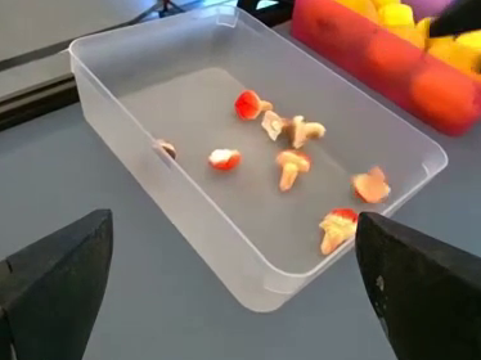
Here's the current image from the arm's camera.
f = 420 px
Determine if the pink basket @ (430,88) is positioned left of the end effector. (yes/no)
No.
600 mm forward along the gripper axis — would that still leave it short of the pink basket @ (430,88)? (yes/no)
No.
